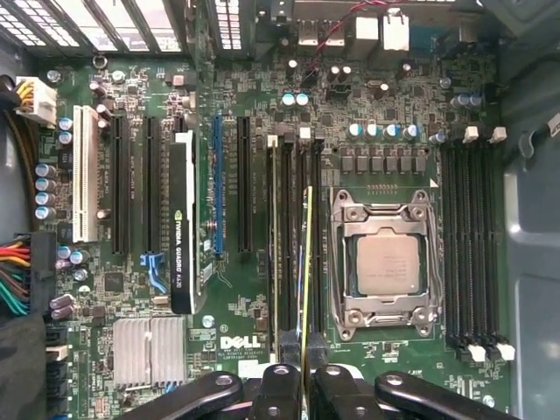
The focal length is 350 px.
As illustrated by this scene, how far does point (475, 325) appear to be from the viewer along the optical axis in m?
0.242

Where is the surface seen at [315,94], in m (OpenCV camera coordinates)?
(0.026, -0.085, 0.243)

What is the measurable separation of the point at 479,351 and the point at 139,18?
0.970 feet

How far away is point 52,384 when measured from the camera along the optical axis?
8.56 inches

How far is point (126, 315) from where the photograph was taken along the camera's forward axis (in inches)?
9.02

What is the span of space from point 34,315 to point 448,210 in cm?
27.1

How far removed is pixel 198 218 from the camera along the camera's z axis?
0.540ft

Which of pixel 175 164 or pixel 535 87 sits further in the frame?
pixel 535 87

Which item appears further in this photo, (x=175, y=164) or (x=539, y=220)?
(x=539, y=220)

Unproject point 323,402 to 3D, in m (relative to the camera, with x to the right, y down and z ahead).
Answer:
(0.013, 0.056, 0.102)

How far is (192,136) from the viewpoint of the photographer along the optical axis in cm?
16.9

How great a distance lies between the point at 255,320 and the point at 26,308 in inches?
5.42

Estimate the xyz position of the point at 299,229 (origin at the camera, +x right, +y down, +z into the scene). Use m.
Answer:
(0.014, 0.010, 0.236)

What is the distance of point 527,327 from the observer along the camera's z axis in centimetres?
23.4

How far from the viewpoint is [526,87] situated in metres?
0.229

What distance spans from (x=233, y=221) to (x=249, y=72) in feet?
0.344

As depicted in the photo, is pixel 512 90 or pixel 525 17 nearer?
pixel 525 17

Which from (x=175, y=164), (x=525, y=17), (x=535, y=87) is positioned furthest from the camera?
(x=535, y=87)

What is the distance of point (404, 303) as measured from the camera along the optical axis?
0.236 m

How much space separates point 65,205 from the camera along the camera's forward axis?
0.227m

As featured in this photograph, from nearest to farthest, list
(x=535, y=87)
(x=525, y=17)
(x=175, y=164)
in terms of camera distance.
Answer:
(x=175, y=164), (x=525, y=17), (x=535, y=87)

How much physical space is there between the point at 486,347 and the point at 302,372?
0.174 metres

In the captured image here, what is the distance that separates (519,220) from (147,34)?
0.909 feet
